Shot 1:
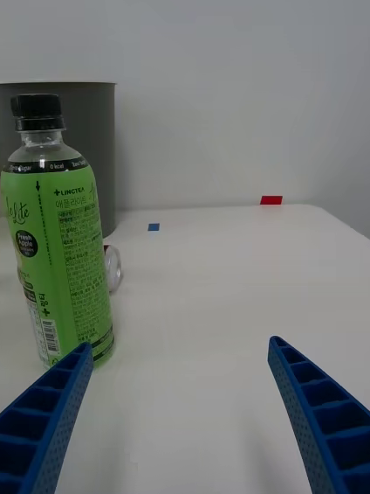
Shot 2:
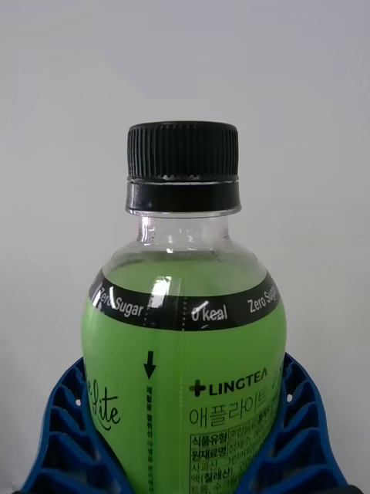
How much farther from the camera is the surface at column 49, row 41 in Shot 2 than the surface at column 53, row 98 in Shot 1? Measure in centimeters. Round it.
7 cm.
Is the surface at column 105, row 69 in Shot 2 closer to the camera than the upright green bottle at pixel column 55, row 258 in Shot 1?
No.
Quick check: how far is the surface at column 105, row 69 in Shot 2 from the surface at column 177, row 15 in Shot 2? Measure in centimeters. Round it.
8 cm.
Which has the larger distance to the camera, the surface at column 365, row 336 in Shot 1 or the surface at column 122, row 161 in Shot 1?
The surface at column 122, row 161 in Shot 1.
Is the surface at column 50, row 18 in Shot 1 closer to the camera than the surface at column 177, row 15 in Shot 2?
No.
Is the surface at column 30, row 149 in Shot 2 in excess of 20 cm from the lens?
Yes.
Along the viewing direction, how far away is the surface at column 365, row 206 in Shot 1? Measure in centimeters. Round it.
73 cm.
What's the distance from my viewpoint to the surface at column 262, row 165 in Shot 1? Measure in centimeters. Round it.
67 cm.
